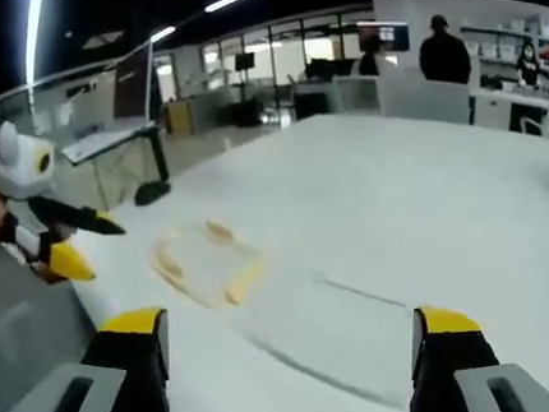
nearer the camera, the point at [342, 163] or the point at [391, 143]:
point at [342, 163]
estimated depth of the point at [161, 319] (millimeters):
95
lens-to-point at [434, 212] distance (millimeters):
391
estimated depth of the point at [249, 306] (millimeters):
292
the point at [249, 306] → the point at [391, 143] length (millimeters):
658
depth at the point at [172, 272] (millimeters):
354
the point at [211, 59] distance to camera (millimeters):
5121
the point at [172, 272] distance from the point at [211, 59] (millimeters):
5899
